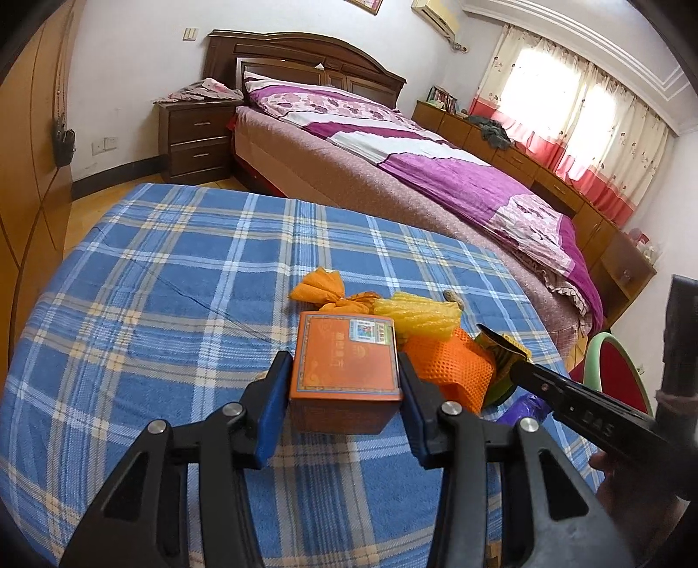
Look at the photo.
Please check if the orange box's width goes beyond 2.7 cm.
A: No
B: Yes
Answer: B
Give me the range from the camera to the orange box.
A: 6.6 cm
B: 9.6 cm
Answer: B
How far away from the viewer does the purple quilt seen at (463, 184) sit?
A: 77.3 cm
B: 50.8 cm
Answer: A
